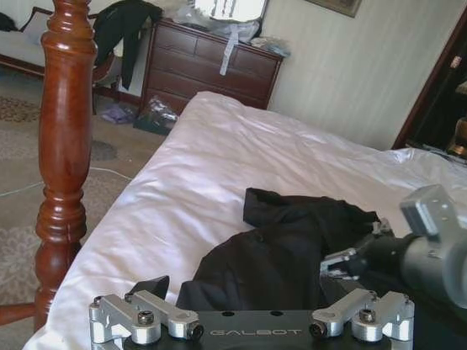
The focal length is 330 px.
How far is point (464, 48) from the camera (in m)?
3.153
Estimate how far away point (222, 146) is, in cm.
95.7
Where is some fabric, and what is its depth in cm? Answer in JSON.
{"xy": [180, 208], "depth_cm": 57.9}
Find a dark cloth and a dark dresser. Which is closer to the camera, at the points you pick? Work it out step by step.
Dark cloth: pixel (122, 20), depth ≈ 246.4 cm
Dark dresser: pixel (184, 62), depth ≈ 290.8 cm
Comparison: 246.4 < 290.8
Closer: dark cloth
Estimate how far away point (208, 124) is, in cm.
116.0
